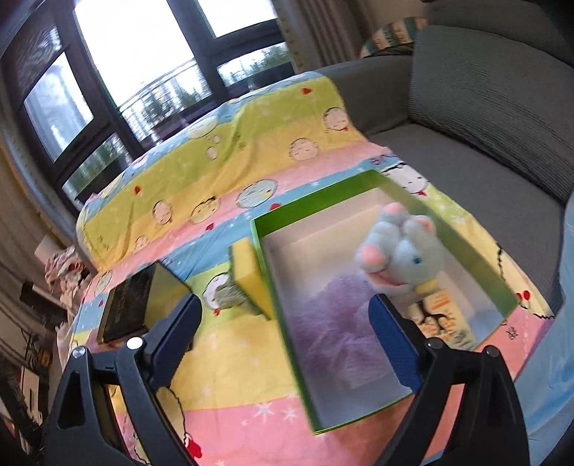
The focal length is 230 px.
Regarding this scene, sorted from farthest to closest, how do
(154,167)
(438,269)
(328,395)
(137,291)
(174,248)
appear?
(154,167)
(174,248)
(137,291)
(438,269)
(328,395)

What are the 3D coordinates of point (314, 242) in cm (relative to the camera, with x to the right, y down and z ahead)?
(4.2, 1.5, 34.0)

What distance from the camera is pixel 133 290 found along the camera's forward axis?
0.276m

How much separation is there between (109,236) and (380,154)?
0.827 m

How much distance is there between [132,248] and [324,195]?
63.2cm

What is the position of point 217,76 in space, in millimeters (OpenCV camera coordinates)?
(-372, -837, 958)

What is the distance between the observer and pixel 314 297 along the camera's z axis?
26.7 centimetres

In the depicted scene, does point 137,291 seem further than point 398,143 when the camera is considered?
No

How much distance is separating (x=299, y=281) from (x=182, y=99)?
1.284 m

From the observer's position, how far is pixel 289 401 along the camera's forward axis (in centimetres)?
19.1

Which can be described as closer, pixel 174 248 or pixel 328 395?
pixel 328 395

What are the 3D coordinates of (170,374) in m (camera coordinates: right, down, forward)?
(-0.047, 0.057, 0.069)

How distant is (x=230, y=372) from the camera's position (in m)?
0.239

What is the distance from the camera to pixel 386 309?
9.2 cm

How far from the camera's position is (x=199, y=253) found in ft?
1.444

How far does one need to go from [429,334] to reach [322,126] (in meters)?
0.548

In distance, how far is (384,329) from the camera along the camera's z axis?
90 mm

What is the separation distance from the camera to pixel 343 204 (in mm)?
335

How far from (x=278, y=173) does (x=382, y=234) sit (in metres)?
0.369

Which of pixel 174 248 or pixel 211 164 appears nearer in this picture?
pixel 174 248

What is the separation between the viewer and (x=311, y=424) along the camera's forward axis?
0.114m

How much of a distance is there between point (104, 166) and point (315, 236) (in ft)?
4.645

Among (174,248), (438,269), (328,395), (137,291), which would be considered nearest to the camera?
(328,395)
